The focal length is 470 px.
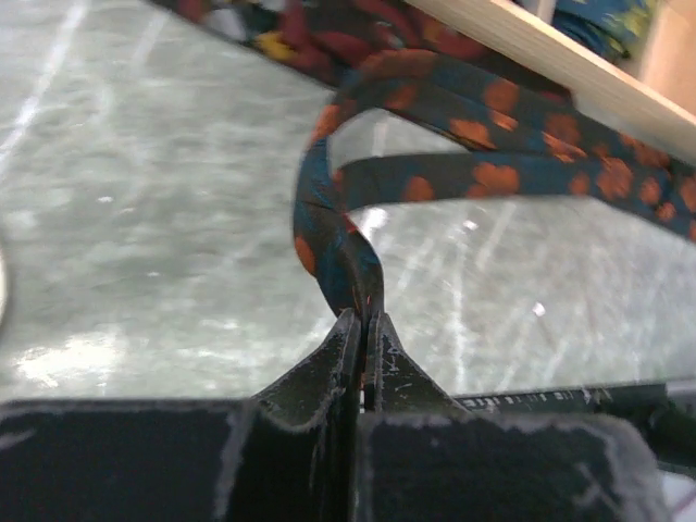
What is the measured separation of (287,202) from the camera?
0.934ft

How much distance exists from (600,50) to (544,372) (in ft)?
0.85

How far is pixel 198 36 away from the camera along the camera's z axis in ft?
0.83

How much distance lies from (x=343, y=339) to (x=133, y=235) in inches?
7.20

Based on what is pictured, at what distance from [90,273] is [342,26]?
19.0 cm

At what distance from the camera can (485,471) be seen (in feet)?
0.10

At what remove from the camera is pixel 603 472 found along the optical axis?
3.0 cm

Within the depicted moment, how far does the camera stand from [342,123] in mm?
288

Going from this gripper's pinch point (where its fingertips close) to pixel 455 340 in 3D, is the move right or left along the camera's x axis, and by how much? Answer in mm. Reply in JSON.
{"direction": "right", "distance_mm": 75}

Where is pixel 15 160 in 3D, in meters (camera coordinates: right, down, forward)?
(-0.154, -0.047, 0.230)

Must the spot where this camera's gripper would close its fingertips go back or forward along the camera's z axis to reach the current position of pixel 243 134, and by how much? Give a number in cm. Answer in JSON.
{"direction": "forward", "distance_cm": 11.9}

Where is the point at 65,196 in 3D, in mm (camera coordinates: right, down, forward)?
(-137, -32, 240)

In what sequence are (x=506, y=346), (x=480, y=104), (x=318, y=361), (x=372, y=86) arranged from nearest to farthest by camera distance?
(x=318, y=361) → (x=372, y=86) → (x=480, y=104) → (x=506, y=346)

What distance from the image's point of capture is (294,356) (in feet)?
0.99

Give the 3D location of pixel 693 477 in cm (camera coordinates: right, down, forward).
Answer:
(32.2, 20.3, 40.6)

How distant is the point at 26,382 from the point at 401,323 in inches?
8.50

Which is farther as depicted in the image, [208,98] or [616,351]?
[616,351]

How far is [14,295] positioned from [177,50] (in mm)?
145

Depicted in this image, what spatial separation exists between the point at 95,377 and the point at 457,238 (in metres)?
0.24

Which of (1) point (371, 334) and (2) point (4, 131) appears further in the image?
(2) point (4, 131)

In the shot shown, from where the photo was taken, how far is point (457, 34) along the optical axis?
30.6 centimetres

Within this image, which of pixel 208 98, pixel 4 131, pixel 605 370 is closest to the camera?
pixel 4 131

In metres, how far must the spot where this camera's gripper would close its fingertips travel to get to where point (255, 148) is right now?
0.16

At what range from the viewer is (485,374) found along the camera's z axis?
0.37m

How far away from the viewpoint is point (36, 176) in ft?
0.77

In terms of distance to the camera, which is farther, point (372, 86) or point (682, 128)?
point (682, 128)

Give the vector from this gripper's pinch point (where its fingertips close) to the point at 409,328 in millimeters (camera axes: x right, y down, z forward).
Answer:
(37, 30, 184)
